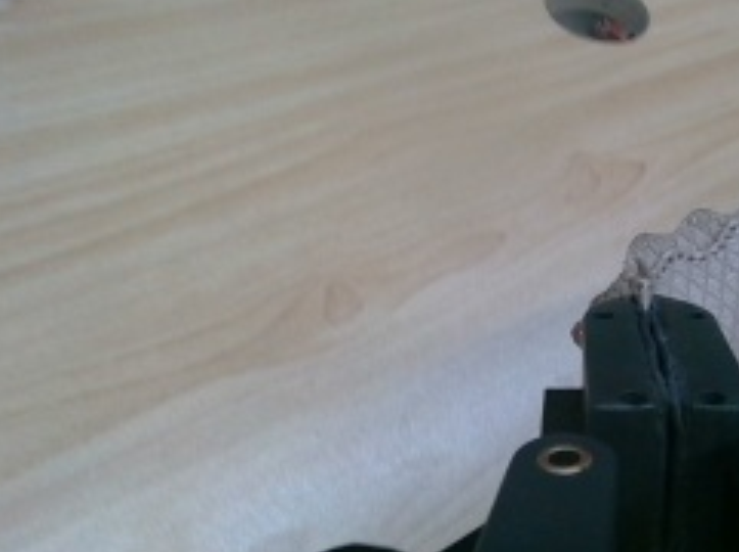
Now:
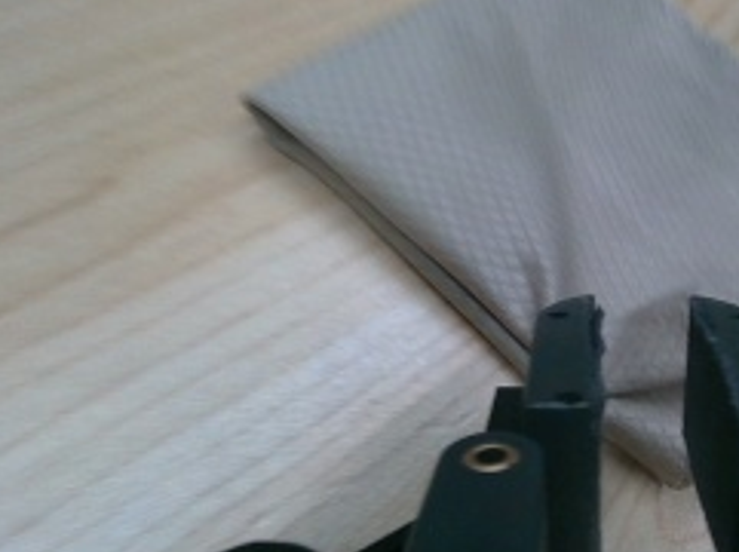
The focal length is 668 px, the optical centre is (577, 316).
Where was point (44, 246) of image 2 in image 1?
out of view
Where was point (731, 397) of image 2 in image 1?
on the gripper
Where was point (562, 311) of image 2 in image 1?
on the gripper
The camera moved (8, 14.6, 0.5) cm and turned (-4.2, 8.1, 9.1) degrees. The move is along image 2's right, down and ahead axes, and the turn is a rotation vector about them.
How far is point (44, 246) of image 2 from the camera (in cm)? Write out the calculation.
Match in image 1: out of view, so can't triangulate
Estimated depth ≈ 12.5 cm
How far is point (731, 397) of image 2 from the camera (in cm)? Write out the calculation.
Match in image 1: it moves with the camera, so can't triangulate
Estimated depth ≈ 7.6 cm
